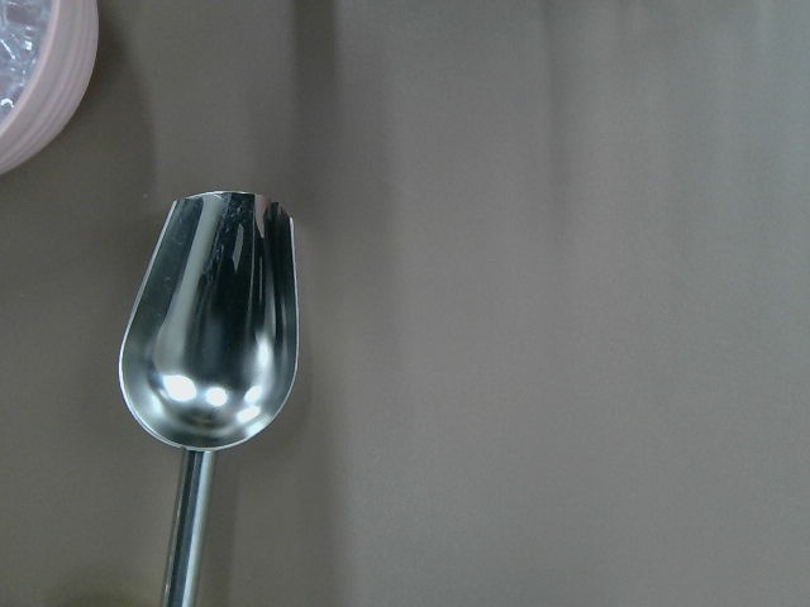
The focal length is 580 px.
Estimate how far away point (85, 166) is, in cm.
35.2
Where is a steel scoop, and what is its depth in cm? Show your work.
Pixel: (215, 328)
Edges: (124, 399), (286, 399)
Apparent size = 286 - 124 = 162 px
Actual size: about 8.7 cm
Distance = focal length * actual size / apparent size = 580 * 8.7 / 162 = 31.1 cm
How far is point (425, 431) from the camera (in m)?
0.361
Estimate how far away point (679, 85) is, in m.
0.342
